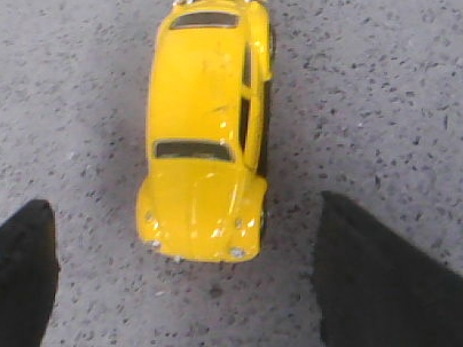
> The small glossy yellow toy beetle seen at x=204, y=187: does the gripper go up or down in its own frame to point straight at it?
down
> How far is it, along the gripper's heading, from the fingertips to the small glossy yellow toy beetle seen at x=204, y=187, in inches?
3.1 inches
